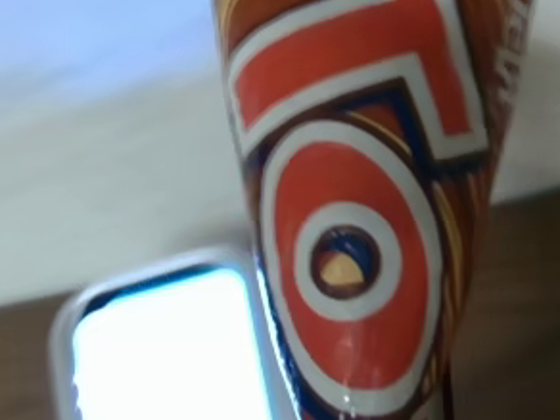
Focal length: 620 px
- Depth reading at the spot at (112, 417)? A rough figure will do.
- 23cm
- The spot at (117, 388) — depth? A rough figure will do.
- 23cm
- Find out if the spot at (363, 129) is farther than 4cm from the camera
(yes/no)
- Yes
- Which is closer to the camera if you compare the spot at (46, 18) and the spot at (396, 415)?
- The spot at (396, 415)
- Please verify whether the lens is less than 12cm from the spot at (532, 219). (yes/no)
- No
